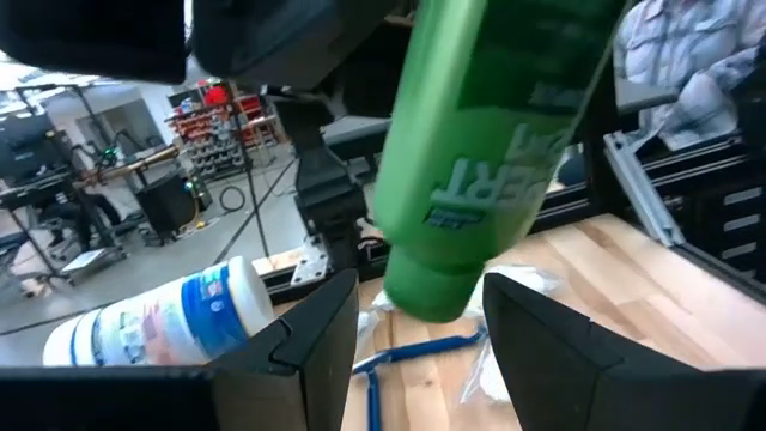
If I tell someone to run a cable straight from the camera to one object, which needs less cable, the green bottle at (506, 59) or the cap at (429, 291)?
the green bottle
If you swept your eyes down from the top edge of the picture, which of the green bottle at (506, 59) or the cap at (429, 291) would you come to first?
the green bottle
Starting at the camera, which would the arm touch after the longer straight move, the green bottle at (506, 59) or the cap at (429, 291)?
the cap
